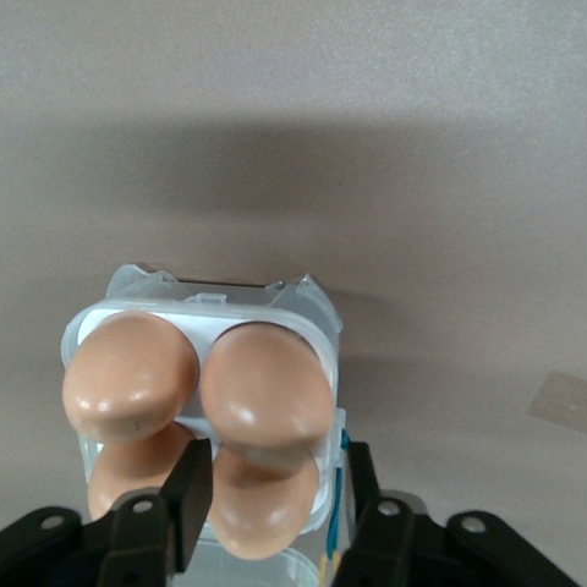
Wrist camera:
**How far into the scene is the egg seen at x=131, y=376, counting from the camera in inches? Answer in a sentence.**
Along the camera's viewing axis, the egg seen at x=131, y=376 is 6.0 inches out.

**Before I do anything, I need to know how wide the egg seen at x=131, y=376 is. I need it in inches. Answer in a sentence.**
The egg seen at x=131, y=376 has a width of 1.6 inches.

